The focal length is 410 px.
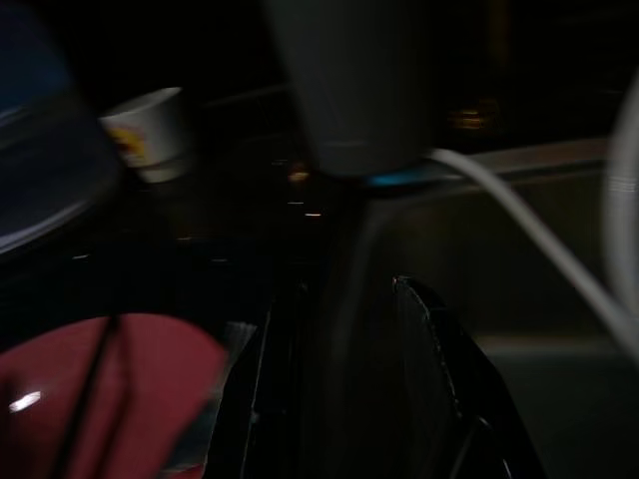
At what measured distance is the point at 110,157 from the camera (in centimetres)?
46.7

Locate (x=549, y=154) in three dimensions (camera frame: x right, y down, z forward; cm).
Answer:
(17.8, -6.0, 31.2)

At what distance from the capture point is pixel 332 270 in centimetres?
26.5

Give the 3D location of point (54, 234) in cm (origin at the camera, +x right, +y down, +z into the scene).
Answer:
(-26.1, 0.2, 39.8)

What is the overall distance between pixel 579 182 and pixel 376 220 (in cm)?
15.3

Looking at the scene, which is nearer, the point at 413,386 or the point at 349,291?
the point at 413,386

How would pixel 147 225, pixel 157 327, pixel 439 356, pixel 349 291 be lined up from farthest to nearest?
pixel 147 225, pixel 349 291, pixel 157 327, pixel 439 356

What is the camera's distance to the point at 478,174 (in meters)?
0.317

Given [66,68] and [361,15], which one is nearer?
[361,15]

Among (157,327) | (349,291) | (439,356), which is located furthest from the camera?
(349,291)

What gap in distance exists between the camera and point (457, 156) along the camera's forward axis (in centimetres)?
32.5

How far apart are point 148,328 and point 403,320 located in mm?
169

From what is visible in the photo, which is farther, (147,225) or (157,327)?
(147,225)

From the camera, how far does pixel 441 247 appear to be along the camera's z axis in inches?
13.05

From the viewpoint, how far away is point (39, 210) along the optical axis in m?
0.399

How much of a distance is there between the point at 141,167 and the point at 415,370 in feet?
1.390

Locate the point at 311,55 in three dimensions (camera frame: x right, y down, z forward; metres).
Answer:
(-0.006, -0.126, 0.288)

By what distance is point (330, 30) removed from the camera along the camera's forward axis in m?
0.271

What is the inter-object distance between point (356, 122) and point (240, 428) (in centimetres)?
27.1

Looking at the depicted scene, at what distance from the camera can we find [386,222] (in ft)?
1.069

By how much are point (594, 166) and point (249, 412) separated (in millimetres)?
328

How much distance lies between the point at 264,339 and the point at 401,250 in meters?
0.255

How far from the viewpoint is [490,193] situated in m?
0.316
